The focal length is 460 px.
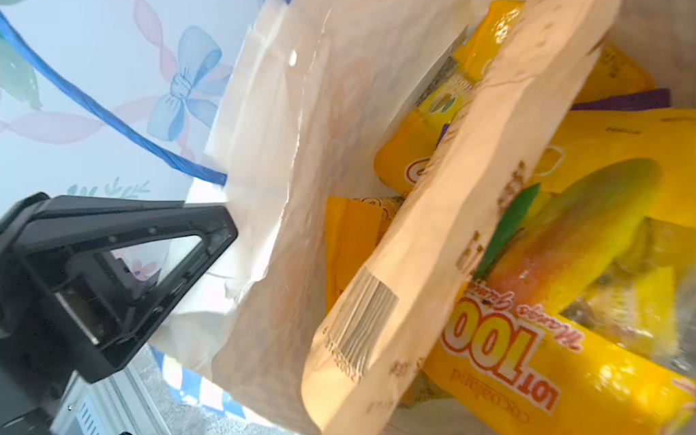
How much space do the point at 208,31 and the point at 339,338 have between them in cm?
53.7

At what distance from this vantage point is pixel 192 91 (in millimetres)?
612

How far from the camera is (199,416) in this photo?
53.6cm

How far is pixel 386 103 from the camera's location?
0.334 metres

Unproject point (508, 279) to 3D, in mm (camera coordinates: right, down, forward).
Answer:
(76, 28, 221)

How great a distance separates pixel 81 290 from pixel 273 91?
0.365ft

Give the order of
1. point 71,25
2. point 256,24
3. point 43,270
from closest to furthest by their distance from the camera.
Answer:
1. point 43,270
2. point 256,24
3. point 71,25

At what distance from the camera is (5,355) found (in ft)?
0.507

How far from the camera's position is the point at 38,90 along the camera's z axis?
48.3 cm

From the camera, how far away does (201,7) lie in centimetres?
57.4

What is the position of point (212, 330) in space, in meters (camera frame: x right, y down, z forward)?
(-0.061, 0.047, 0.202)

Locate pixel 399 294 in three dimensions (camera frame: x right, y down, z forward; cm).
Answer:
(1.6, 2.3, 14.5)

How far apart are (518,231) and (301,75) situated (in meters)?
0.125

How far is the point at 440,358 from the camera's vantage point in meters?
0.241

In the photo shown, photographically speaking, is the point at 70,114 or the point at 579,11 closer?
the point at 579,11

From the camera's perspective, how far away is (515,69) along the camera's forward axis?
0.492 ft

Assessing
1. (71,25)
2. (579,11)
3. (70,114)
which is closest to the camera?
(579,11)

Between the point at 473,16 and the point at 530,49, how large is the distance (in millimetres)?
201

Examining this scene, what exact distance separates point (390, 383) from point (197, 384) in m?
0.089

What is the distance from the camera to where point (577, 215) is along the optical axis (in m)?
0.208

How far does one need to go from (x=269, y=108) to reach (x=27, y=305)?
119 mm

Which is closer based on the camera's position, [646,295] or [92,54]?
[646,295]
